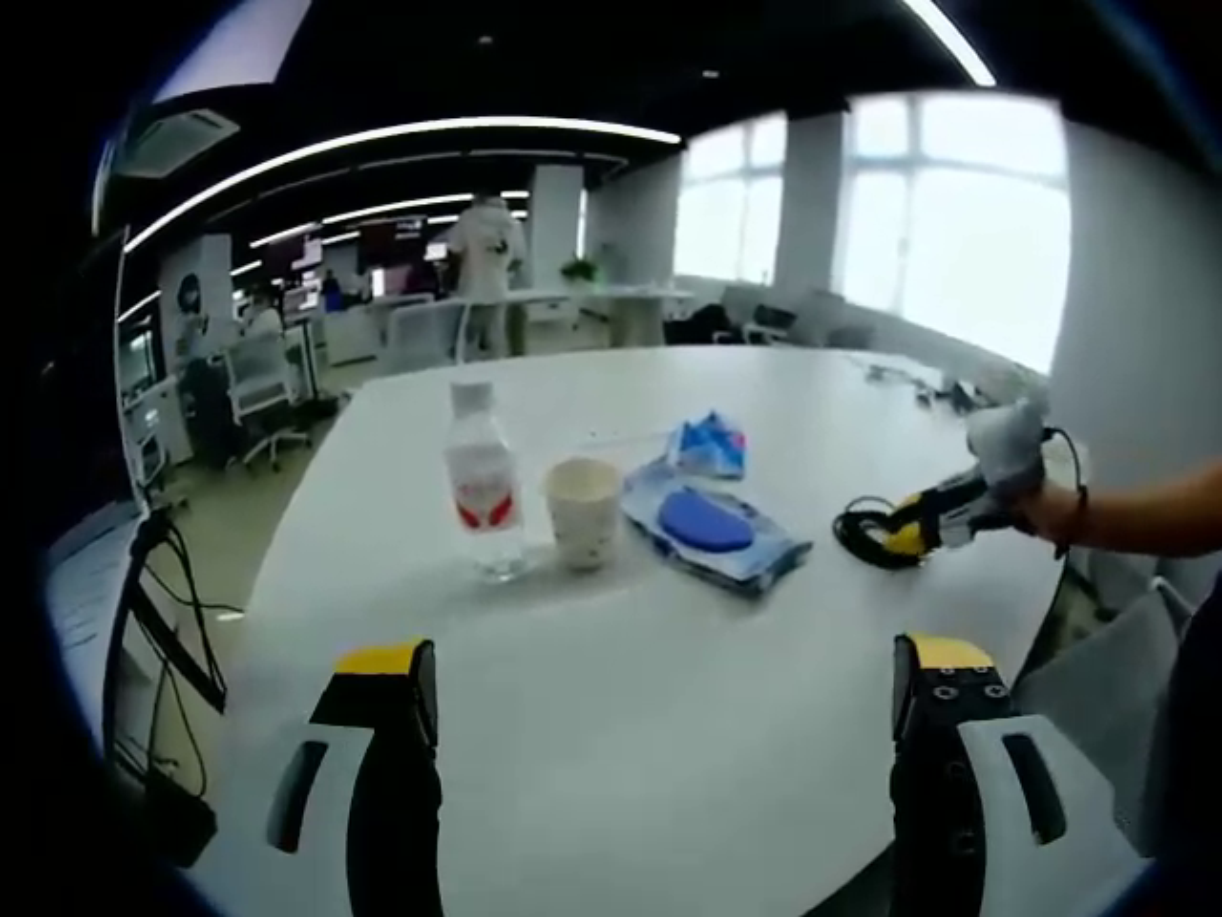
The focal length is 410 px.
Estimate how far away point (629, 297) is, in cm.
318.9
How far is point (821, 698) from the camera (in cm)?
24.4
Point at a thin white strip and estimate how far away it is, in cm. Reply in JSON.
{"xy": [592, 125], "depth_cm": 306.1}
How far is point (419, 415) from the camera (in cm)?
66.3
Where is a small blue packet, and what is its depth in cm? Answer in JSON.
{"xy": [707, 447], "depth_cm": 51.4}
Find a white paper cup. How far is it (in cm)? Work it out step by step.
Pixel: (583, 486)
Edges: (575, 568), (585, 459)
Span in the image = √((585 - 575)² + (568 - 459)²) = 109 px
Actual span ≈ 9.8 cm
Distance = focal length · actual span / span in the image = 410 · 9.8 / 109 = 36.9 cm
